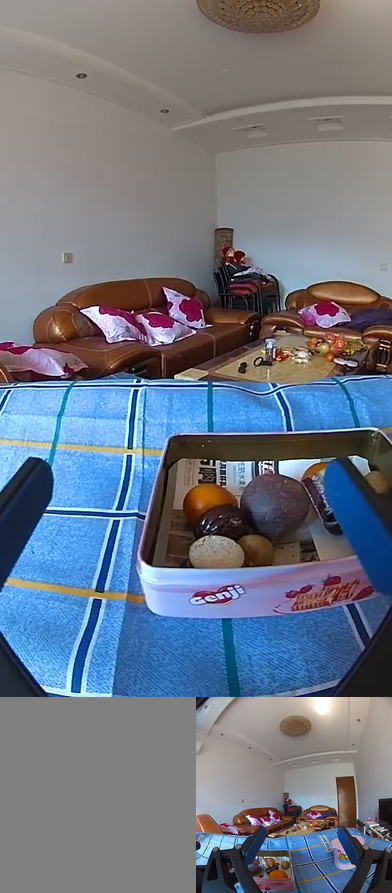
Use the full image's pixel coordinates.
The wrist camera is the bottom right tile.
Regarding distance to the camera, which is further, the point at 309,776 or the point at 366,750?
the point at 309,776

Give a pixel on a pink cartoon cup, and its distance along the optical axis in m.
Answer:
(342,857), 0.183 m

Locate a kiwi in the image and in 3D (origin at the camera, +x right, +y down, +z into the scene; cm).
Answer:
(285, 864), at (-3.1, 20.9, 22.2)

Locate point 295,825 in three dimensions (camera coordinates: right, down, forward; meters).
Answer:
(0.029, 0.593, 1.756)

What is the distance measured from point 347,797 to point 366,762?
199.5 centimetres

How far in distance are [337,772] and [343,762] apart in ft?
2.111

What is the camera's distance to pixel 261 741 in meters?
2.464

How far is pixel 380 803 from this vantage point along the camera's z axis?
1.141 metres

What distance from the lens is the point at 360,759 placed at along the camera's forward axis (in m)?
2.602

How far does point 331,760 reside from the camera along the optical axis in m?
3.761

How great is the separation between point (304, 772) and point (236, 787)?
3.352m

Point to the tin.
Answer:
(276,884)

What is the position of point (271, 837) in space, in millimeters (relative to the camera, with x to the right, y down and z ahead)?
(-408, 754, 1517)

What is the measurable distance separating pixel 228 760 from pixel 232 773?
450 mm

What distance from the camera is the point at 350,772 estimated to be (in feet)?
12.451

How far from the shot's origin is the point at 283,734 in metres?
2.270

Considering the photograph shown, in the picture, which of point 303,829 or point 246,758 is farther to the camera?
point 246,758

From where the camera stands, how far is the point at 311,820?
298.1cm

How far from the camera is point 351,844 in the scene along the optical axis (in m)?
0.067

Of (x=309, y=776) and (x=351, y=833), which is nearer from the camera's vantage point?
(x=351, y=833)
